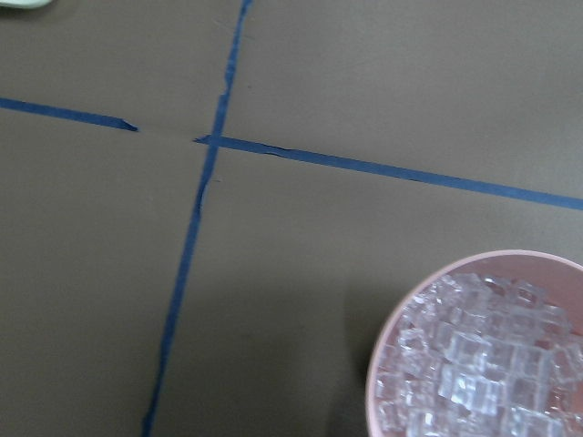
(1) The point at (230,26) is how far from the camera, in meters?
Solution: 0.372 m
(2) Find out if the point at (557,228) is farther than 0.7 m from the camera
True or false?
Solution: false
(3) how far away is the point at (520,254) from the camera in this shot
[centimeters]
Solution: 27.5 cm
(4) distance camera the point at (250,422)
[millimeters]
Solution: 339 mm
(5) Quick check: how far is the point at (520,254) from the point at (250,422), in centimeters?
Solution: 23.9 cm
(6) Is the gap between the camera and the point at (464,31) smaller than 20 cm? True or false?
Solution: false
